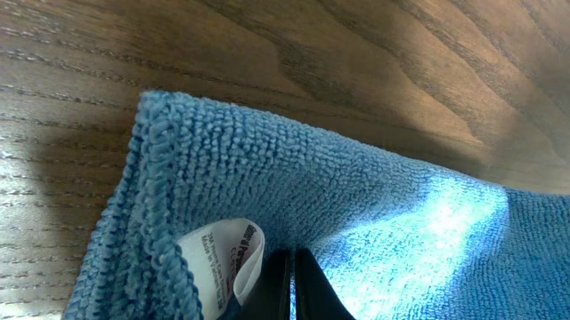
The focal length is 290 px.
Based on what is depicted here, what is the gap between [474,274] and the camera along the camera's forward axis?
139 millimetres

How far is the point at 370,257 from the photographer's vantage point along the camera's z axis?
11.2 cm

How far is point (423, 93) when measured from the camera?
107 millimetres

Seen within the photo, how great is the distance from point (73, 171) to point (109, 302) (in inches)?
1.23

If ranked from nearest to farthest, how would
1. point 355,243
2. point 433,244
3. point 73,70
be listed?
point 73,70
point 355,243
point 433,244

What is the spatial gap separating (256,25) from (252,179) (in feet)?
0.13

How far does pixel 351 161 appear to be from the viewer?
0.09m

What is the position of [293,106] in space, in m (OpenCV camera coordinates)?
(0.002, -0.016, 0.085)

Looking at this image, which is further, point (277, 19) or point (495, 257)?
point (495, 257)

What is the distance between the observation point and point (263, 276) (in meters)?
0.07

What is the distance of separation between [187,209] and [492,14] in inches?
5.16

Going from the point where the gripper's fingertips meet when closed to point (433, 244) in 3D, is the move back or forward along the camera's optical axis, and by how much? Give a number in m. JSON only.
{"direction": "forward", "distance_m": 0.031}

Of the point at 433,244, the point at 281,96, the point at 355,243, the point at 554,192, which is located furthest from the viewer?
the point at 554,192

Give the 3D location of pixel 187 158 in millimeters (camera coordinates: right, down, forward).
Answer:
(-23, 0, 66)

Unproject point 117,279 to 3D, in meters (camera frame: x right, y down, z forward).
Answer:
(-0.039, 0.027, 0.066)

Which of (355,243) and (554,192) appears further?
(554,192)

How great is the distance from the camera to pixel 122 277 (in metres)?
0.07

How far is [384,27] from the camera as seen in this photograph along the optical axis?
0.09 metres

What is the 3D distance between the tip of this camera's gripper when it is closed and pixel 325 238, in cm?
1.6

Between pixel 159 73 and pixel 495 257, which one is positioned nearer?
pixel 159 73

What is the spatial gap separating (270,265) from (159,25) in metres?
0.07

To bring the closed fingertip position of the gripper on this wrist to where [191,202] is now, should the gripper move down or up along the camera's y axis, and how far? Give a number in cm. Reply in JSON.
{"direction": "up", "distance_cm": 2.4}

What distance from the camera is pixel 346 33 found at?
0.09m

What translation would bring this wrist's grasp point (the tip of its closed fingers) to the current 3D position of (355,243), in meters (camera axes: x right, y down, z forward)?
(0.026, -0.004, 0.010)

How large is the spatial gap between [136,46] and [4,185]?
41 millimetres

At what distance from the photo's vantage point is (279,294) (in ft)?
0.21

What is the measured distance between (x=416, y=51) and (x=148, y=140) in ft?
0.29
